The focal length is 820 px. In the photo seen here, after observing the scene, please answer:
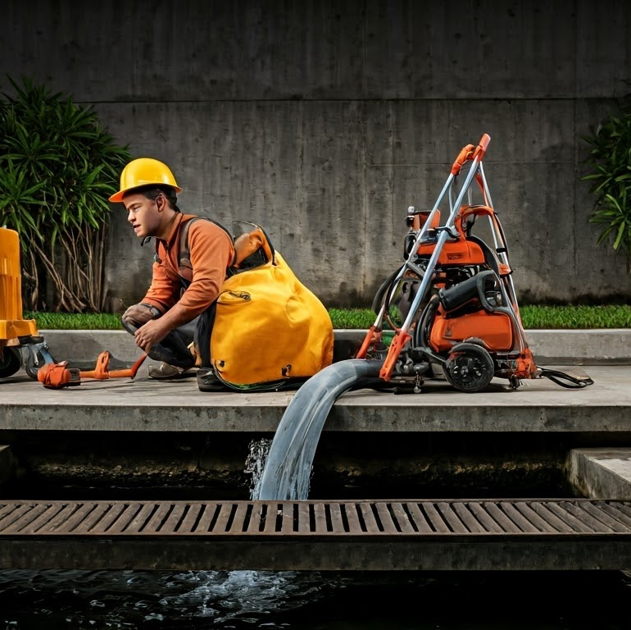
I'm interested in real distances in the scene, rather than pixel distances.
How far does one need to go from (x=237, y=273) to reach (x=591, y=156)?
21.1 feet

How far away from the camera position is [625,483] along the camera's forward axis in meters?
3.22

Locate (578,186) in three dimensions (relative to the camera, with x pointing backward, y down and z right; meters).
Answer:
(-9.70, -1.52, 3.12)

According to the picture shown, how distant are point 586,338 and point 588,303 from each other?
11.3 feet

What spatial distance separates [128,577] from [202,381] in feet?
5.45

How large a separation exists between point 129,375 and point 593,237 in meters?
6.42

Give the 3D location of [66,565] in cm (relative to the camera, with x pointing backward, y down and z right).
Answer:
(-271, 83, -82)

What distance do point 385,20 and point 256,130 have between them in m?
2.00

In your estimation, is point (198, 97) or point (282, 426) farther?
point (198, 97)

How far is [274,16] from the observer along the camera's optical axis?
9758 millimetres

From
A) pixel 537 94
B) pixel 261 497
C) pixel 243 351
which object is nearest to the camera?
pixel 261 497

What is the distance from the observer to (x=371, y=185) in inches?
384

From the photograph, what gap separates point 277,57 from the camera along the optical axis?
9.74 metres

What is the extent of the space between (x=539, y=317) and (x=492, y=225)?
3167mm

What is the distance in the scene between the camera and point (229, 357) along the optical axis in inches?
175

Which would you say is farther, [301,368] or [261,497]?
[301,368]

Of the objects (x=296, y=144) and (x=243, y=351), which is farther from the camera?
(x=296, y=144)

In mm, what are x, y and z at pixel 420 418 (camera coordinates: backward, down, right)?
(-3807, 483, 491)

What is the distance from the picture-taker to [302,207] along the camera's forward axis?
9.79 m

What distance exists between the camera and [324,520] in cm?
293

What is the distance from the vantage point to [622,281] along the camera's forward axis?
9.74 m

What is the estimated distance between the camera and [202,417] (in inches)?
150

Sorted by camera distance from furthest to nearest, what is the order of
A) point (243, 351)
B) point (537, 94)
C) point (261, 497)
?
point (537, 94)
point (243, 351)
point (261, 497)
